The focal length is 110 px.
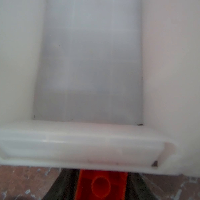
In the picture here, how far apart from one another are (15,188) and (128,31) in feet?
0.556

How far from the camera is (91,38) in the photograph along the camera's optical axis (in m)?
0.112

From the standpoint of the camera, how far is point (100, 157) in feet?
0.204

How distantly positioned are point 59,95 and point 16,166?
69 millimetres

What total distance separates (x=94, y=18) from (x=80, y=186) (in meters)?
0.138

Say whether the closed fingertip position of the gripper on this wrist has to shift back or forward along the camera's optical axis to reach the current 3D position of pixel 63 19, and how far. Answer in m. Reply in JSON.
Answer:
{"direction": "forward", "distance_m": 0.021}

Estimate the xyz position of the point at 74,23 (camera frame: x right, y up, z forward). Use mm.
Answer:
(-26, 73, 114)

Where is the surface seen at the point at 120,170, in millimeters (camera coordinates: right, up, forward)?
(12, -39, 68)

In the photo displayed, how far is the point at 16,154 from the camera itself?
0.063m

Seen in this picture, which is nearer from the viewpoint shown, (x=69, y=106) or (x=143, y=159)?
(x=143, y=159)

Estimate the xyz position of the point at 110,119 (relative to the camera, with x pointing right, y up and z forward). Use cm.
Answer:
(0.9, -1.6, 10.1)

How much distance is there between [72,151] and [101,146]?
16 millimetres

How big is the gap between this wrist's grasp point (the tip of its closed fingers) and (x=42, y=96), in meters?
0.075

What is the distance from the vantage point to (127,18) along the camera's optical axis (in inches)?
4.52

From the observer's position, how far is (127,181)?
77 millimetres

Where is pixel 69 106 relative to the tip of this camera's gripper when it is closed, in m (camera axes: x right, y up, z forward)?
(-0.025, 0.045, 0.008)

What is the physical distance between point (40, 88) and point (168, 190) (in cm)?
13.8

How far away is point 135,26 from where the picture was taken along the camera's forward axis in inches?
4.46

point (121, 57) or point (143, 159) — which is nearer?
point (143, 159)

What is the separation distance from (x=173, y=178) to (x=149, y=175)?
0.78 inches

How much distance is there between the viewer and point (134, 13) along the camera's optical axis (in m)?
0.115

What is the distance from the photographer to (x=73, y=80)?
106 millimetres

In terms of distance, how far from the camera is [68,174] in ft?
0.243

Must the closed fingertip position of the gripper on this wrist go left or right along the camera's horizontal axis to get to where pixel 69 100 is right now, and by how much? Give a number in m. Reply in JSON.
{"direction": "left", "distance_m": 0.025}
